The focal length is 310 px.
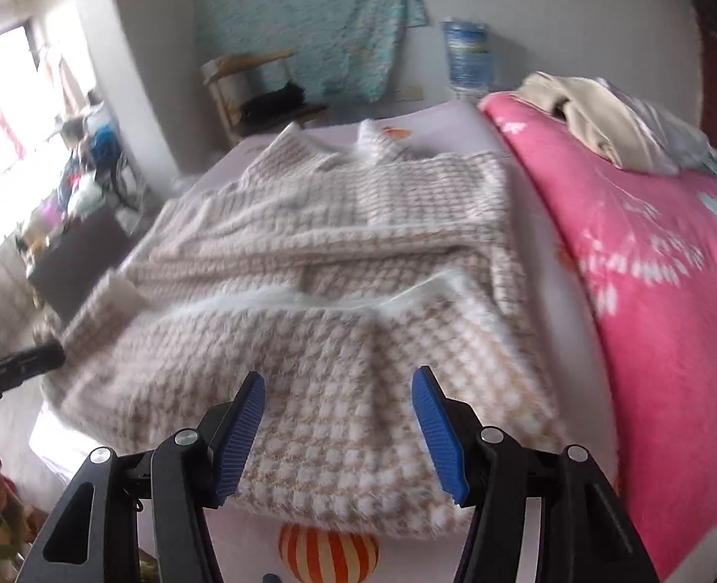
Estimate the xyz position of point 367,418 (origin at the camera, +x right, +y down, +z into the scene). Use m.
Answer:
(0.005, 0.068, 0.160)

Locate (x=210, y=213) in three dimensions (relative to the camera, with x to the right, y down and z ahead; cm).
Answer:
(-18.1, -9.7, 34.7)

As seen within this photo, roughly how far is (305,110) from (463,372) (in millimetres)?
1290

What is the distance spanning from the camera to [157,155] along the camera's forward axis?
1.329m

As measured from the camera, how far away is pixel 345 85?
1530 millimetres

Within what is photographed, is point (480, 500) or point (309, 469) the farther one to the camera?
point (309, 469)

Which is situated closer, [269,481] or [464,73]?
[269,481]

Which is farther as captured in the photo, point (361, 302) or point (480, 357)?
point (361, 302)

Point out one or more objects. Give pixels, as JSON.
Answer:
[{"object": "pink floral blanket", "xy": [645, 279]}]

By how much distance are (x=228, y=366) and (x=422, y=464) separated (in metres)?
0.131

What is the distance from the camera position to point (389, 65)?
1.399 meters

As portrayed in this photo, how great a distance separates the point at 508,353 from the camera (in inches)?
6.08

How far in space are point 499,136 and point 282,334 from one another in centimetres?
44.6

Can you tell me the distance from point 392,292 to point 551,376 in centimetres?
12.6

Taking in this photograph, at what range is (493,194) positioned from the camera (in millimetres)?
270

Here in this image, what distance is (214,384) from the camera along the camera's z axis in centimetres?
17.7

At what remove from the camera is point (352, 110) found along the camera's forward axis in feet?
5.362

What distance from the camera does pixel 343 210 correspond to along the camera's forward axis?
30.2 centimetres
